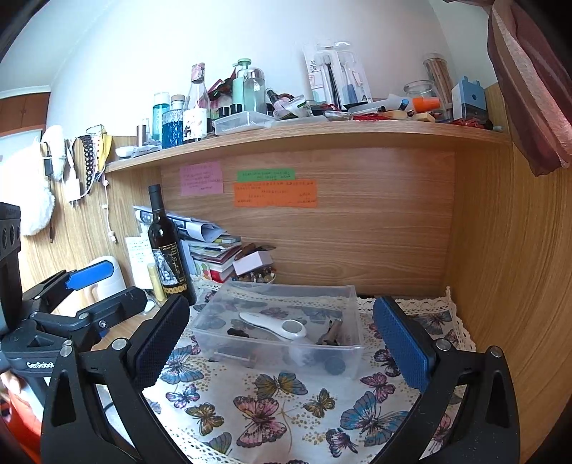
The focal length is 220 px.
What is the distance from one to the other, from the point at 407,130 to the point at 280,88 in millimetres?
356

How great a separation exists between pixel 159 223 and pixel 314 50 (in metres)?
0.487

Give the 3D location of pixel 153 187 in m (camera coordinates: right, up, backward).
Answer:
(-0.266, 0.102, -0.398)

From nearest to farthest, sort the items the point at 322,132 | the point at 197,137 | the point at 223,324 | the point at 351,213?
1. the point at 322,132
2. the point at 197,137
3. the point at 223,324
4. the point at 351,213

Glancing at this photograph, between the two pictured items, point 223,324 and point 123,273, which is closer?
point 223,324

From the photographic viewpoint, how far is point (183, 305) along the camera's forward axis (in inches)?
3.98

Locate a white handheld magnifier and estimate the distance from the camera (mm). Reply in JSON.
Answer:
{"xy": [275, 325], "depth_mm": 360}

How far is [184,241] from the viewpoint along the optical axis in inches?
19.29

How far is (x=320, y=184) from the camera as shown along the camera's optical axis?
464mm

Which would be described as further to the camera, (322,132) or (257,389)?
(257,389)

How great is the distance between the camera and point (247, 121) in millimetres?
237

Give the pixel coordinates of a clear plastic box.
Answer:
[352,300]

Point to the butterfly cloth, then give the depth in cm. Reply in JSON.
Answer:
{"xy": [271, 410], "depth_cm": 22.7}

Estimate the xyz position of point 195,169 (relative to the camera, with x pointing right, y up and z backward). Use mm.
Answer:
(-232, 184, -548)

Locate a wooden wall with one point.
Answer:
(500, 268)

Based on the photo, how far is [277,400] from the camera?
0.243 m

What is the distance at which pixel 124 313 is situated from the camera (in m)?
0.108

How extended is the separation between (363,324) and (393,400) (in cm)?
18.2

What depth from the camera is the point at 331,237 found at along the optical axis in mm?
494

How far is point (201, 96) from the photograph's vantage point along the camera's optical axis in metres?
0.319

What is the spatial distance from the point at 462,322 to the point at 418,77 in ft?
1.657

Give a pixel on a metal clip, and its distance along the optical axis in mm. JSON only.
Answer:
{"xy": [332, 332], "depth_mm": 360}

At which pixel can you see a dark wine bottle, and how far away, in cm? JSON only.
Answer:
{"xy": [167, 246], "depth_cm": 41.9}
